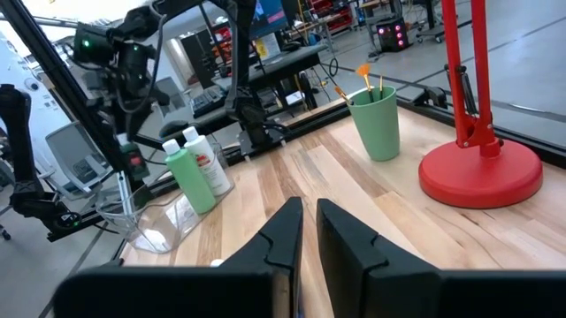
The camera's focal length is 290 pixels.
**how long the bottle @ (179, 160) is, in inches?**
6.6 in.

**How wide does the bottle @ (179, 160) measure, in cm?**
4.8 cm.

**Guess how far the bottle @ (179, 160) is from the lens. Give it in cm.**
56.6 cm.

